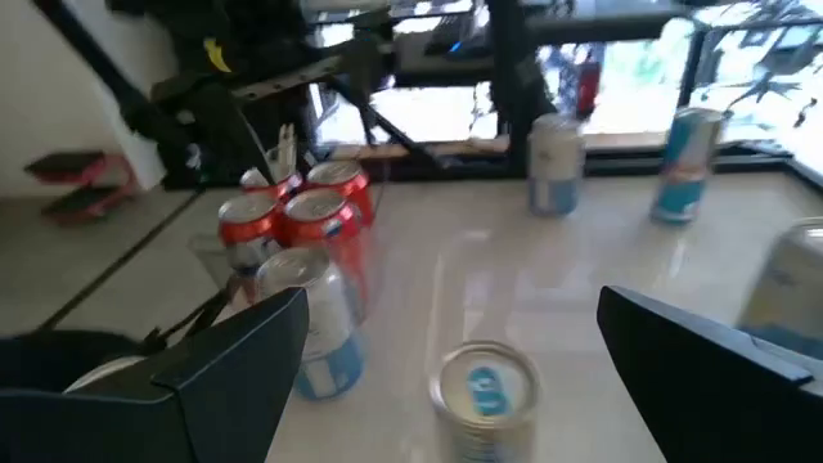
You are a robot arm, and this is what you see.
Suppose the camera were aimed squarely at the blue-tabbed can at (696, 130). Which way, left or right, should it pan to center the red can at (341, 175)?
Left
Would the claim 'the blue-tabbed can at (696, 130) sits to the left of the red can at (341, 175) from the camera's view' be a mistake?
Yes
